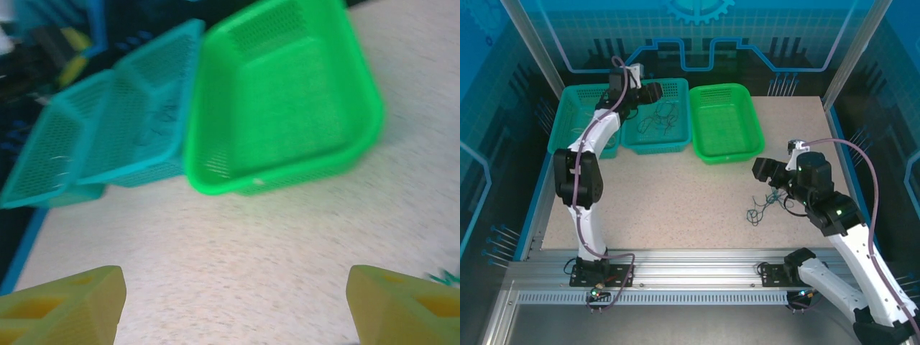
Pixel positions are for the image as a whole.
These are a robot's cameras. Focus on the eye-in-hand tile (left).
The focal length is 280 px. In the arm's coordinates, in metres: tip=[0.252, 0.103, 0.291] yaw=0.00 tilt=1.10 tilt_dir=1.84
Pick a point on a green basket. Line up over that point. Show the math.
Green basket: pixel (280, 108)
Where the gripper would land: (356, 331)
Gap right in the picture ≈ -0.046 m
Gap up in the picture ≈ 0.347 m
Picture right, in the arm's axes = (cos(yaw), sin(yaw)) = (cos(0.00), sin(0.00)) = (1.000, 0.000)
Picture up, in the arm's axes = (-sin(yaw), cos(yaw)) = (0.000, 1.000)
Move = gap right * picture right + gap up * picture up = -0.046 * (1.000, 0.000) + 0.347 * (0.000, 1.000) = (-0.046, 0.347) m
Goal = tip + move = (0.252, 0.103) + (-0.046, 0.347) = (0.206, 0.450) m
Length of the move = sqrt((-0.046)^2 + 0.347^2) = 0.350 m
Lined up already (within 0.02 m)? 0.350 >= 0.02, so no
